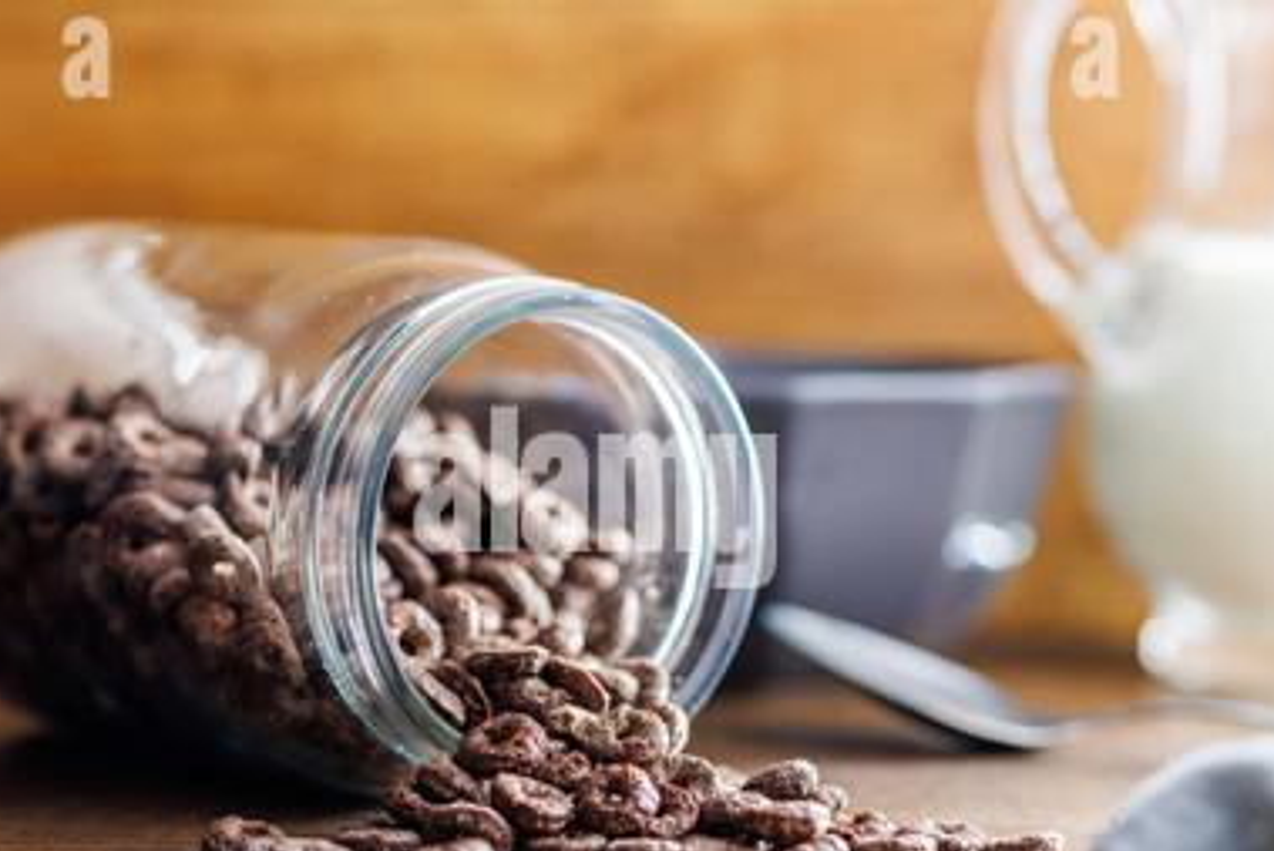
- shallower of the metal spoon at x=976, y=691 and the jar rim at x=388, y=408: jar rim
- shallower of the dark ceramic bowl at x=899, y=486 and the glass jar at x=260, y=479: glass jar
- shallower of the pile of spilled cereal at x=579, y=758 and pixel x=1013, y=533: pile of spilled cereal at x=579, y=758
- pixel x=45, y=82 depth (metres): 0.89
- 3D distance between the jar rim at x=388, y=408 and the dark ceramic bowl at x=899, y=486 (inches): 7
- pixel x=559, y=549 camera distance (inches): 27
